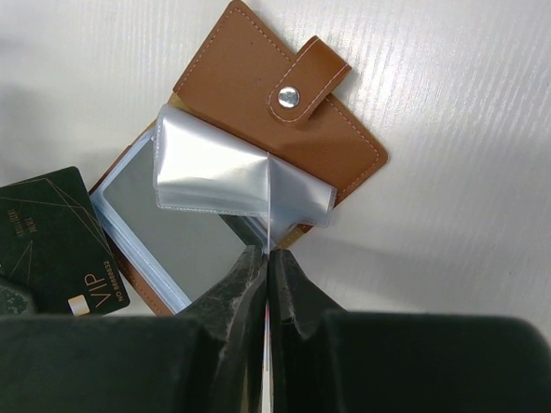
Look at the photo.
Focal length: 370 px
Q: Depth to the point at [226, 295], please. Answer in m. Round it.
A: 0.09
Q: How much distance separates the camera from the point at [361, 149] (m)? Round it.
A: 0.17
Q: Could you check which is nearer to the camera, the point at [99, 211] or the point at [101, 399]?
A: point at [101, 399]
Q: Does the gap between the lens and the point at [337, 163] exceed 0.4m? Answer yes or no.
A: No
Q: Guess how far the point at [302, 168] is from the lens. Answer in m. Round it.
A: 0.18
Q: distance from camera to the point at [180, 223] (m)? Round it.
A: 0.20
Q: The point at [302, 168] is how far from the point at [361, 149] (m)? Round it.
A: 0.03
